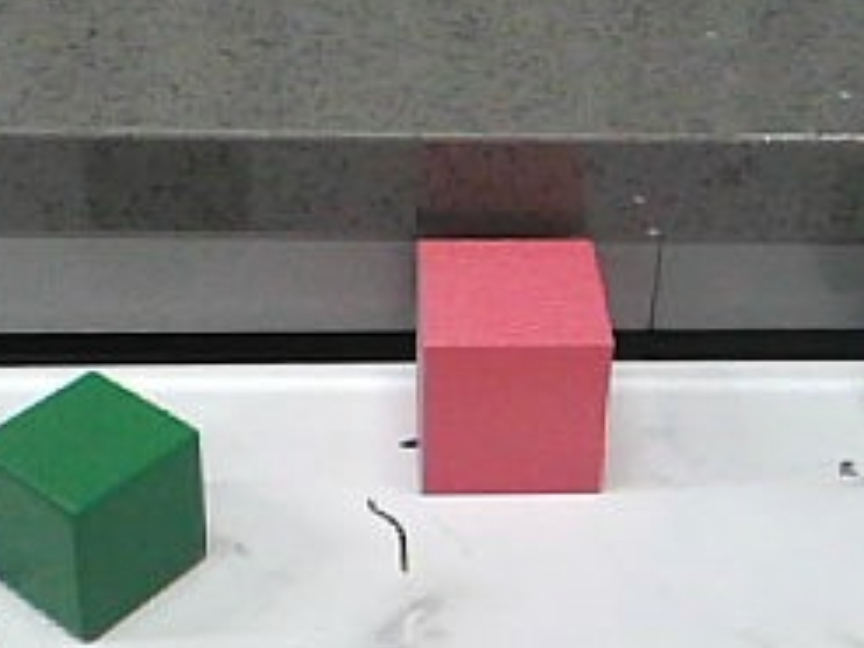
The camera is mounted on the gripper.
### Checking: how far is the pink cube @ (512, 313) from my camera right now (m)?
I'd estimate 0.54 m.

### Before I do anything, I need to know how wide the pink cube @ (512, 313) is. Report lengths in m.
Roughly 0.06 m.

